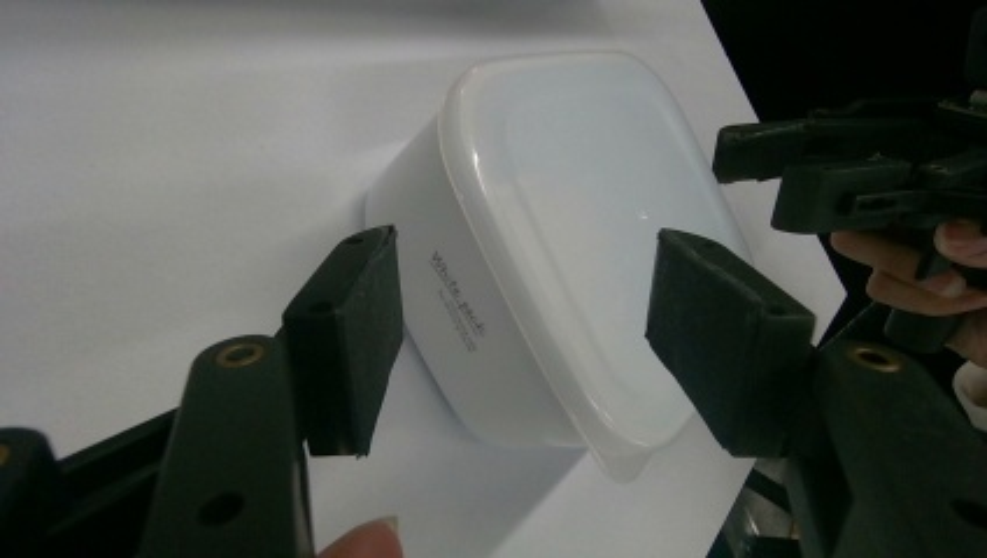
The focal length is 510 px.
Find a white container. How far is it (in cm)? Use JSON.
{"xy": [529, 194], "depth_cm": 12.7}
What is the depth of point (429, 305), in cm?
15.2
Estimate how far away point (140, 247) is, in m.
0.125
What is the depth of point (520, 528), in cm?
17.1
